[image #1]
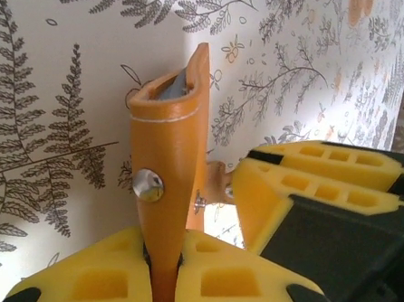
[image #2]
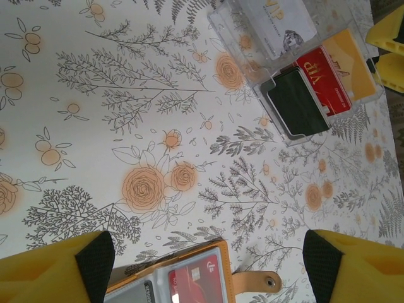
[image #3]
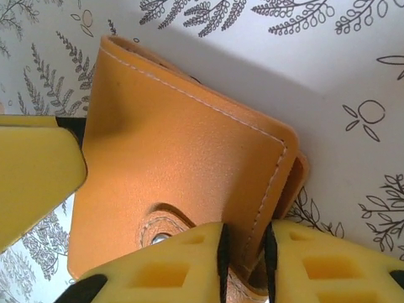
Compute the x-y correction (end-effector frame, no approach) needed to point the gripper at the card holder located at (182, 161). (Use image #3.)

left by 1.8 centimeters, up by 1.9 centimeters

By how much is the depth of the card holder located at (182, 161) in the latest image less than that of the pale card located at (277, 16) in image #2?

18.1 centimeters

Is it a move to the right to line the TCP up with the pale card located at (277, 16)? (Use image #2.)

yes

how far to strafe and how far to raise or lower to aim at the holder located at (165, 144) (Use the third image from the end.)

right by 0.0 centimeters, up by 3.8 centimeters

